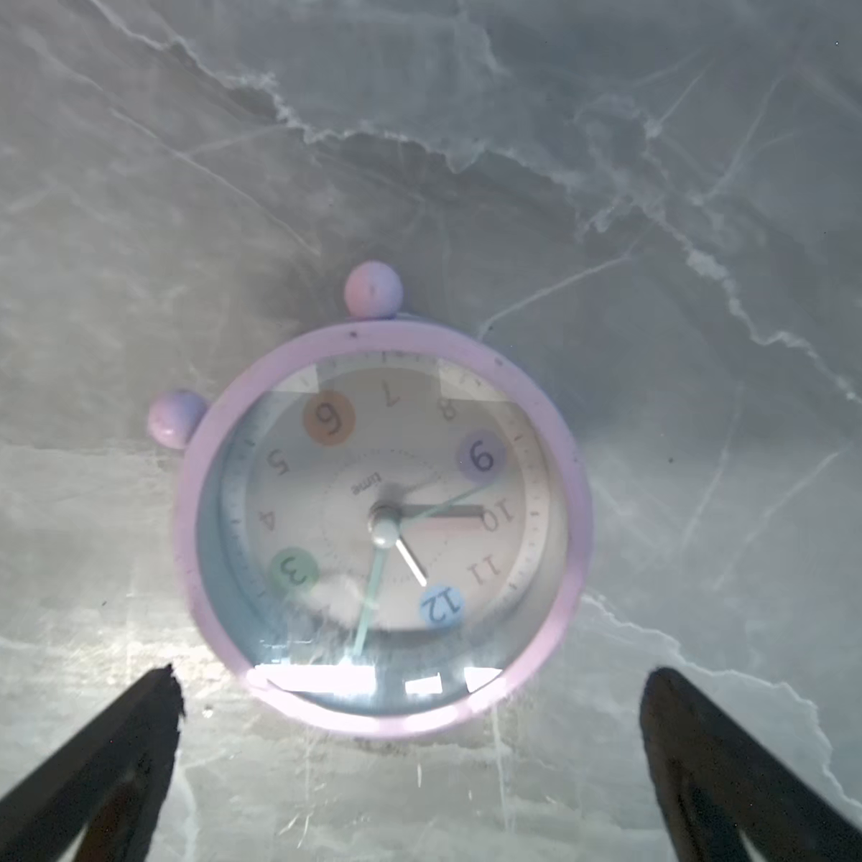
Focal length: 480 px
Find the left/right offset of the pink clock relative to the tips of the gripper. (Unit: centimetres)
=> Left 0.7 cm.
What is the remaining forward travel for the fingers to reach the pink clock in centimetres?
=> 2.3 cm.
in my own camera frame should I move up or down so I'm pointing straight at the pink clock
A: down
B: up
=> B
